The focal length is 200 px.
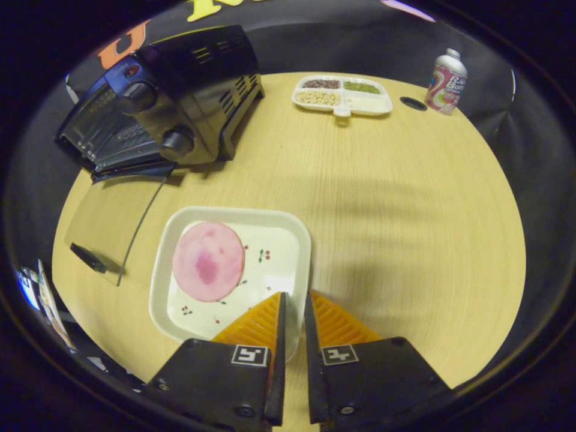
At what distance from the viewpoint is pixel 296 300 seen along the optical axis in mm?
132

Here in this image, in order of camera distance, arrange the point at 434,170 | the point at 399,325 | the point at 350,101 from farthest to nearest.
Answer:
the point at 350,101
the point at 434,170
the point at 399,325

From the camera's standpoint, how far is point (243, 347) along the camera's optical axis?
0.208 feet

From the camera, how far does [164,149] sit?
5.72 inches

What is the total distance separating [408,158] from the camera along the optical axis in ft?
0.60

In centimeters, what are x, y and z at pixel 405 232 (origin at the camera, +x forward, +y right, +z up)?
(15.0, 10.6, -1.6)

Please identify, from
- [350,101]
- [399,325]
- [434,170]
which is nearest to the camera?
[399,325]

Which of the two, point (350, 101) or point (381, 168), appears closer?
point (381, 168)

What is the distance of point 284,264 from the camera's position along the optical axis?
0.15 metres

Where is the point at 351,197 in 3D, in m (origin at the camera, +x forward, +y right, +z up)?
(0.173, 0.060, 0.020)

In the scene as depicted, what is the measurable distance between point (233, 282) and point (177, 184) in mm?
165

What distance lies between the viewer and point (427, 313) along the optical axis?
11.3cm

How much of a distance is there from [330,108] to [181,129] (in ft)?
0.63

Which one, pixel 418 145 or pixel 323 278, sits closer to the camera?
pixel 323 278

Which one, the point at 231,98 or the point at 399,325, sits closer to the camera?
the point at 399,325

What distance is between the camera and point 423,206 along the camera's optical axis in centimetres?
15.6

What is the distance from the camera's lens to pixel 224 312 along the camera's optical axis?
0.457ft

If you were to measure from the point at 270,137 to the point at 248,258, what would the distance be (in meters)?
0.17

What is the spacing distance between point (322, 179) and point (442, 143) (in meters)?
0.20

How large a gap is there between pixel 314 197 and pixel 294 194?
1.9 centimetres

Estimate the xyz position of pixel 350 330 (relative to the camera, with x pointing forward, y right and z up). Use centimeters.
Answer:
(8.3, 3.4, -7.1)

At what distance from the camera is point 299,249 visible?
0.512 feet

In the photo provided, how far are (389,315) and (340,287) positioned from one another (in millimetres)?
53
